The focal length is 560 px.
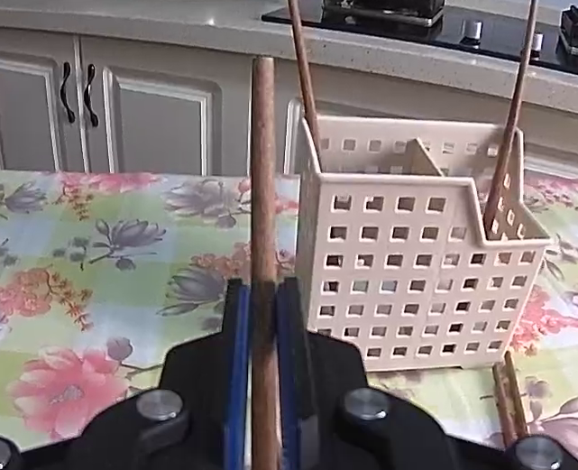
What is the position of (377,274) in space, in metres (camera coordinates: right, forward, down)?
(0.049, 0.309, 0.023)

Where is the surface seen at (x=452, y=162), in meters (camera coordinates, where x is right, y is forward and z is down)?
(0.110, 0.360, -0.046)

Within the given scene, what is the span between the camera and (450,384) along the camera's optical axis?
1.157 ft

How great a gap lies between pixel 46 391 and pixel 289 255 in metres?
0.231

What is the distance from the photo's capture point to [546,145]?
2.484 feet

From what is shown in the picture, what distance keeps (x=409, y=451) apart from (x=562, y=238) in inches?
20.56

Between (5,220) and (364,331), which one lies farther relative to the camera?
(5,220)

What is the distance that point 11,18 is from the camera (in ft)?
3.249

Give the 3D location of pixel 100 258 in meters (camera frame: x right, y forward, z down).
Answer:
(-0.156, 0.447, 0.022)

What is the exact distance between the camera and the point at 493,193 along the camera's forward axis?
13.72 inches

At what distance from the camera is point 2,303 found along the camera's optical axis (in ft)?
1.262

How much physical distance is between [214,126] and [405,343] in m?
0.700

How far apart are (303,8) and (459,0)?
464 millimetres

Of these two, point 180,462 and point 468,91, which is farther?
point 468,91

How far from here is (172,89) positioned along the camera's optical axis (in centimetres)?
95.2

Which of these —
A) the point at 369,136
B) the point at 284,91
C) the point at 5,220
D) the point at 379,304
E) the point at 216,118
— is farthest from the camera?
the point at 216,118

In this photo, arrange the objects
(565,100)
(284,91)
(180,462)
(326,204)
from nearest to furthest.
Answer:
(180,462)
(326,204)
(565,100)
(284,91)

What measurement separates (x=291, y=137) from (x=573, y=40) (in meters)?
0.534

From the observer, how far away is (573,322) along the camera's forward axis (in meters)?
0.409

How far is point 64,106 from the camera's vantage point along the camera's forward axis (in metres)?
1.070

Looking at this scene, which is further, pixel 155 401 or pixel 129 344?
pixel 129 344

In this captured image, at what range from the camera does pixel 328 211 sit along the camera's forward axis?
0.283 meters

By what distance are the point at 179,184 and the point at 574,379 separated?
41.2 cm
